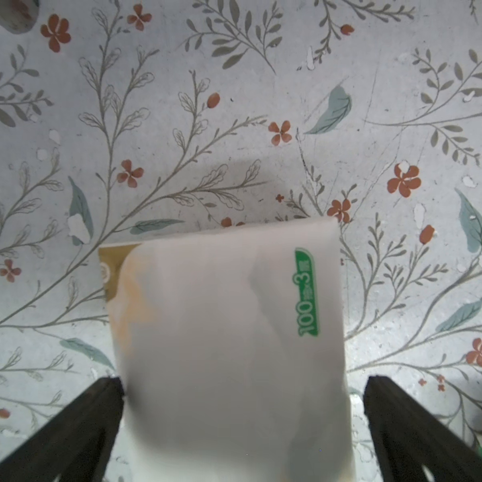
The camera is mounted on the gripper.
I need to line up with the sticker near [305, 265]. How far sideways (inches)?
Something like 0.7 in right.

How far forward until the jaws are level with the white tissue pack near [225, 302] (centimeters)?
0.9 cm in the pointing direction.

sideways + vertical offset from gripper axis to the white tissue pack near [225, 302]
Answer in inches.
Move 0.3 in left and 1.2 in up.

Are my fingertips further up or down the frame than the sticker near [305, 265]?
The fingertips are further down in the frame.

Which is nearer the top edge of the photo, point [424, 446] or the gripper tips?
The gripper tips are closer to the top edge than point [424, 446].

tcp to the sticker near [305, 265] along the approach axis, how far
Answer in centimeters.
Something like 1.3 cm.

